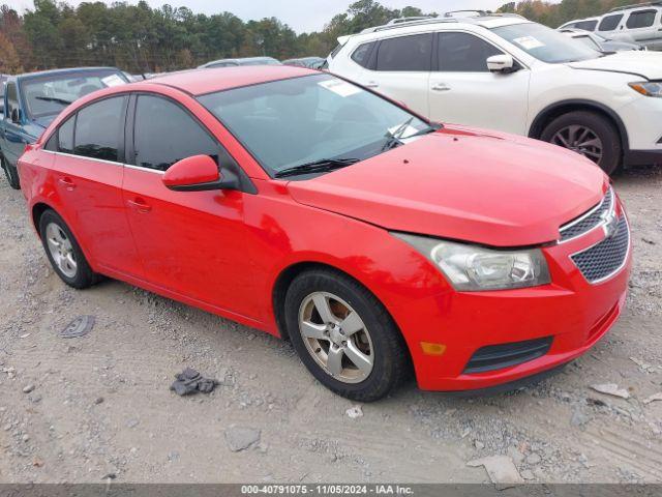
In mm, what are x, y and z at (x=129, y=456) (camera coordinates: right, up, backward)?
(-1001, -1032, -2789)

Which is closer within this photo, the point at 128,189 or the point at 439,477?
the point at 439,477

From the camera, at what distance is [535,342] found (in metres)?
2.44

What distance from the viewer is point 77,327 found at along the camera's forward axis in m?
4.15

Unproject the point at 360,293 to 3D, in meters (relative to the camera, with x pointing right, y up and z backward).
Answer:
(0.13, -0.21, -2.56)

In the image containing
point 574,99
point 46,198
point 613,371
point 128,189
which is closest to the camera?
point 613,371

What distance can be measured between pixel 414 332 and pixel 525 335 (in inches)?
18.5

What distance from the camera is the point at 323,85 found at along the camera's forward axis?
3869 mm

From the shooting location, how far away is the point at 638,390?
109 inches

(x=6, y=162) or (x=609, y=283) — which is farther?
(x=6, y=162)

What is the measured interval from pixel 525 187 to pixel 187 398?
84.4 inches

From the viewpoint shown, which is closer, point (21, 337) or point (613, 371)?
point (613, 371)

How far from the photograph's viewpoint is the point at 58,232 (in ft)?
15.2

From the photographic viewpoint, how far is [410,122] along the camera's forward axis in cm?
387

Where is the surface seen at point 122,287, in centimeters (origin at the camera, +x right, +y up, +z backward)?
(-177, -33, -475)

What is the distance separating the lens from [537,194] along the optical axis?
2.60 m

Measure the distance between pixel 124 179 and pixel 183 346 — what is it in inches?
45.6

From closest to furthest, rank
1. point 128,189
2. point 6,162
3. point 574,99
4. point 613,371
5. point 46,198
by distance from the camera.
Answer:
point 613,371
point 128,189
point 46,198
point 574,99
point 6,162

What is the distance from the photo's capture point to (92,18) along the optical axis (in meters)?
54.0

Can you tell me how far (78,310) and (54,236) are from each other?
74 cm

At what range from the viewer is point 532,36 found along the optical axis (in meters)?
6.54

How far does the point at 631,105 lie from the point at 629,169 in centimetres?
118

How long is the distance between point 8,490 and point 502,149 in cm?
310
